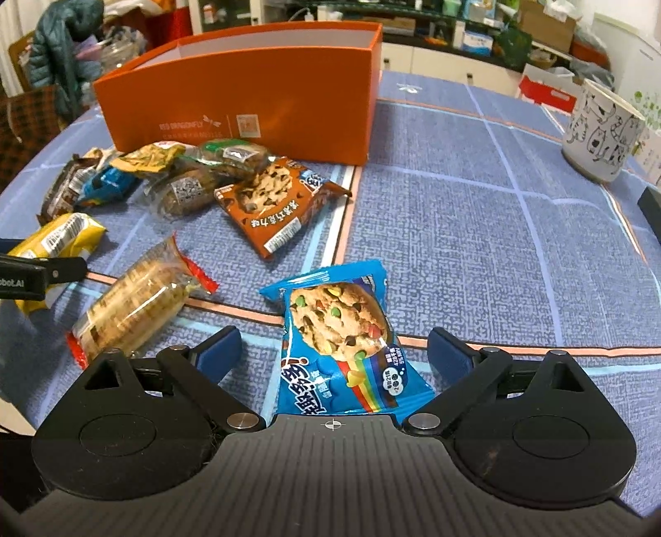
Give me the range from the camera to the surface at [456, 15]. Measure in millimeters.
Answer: ~1046 mm.
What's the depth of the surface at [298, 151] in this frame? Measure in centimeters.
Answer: ~25.2 cm.
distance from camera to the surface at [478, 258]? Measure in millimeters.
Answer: ~194 mm.
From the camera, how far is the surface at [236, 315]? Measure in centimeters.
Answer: ~16.6 cm.
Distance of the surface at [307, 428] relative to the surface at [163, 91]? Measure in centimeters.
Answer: ~28.4 cm.
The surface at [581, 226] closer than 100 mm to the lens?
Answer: No.
